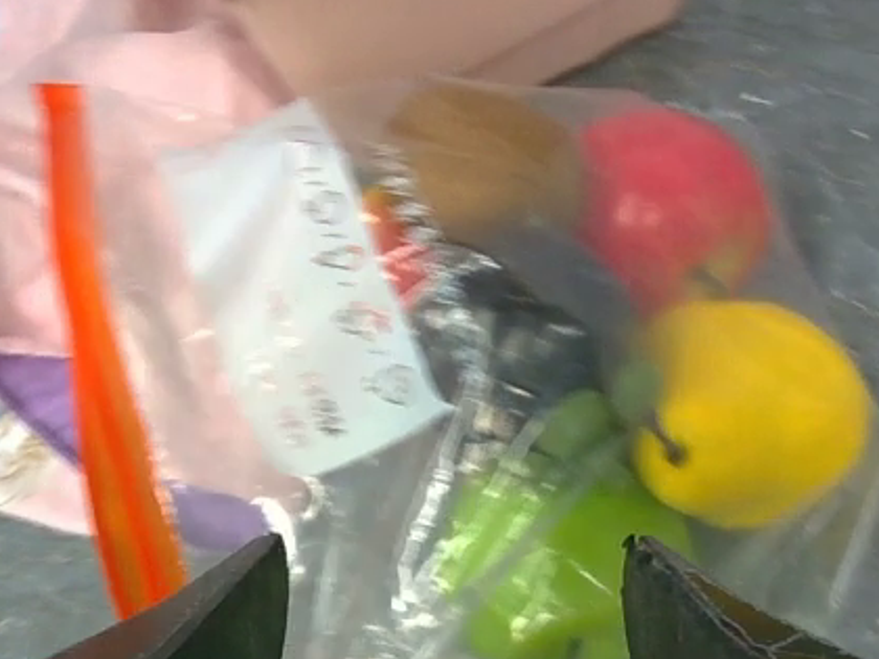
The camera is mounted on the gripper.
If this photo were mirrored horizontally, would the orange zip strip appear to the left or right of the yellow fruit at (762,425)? right
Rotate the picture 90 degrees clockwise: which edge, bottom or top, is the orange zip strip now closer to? top
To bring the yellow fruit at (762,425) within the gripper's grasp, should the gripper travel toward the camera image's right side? yes
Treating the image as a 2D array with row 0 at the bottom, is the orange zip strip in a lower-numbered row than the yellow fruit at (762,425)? yes
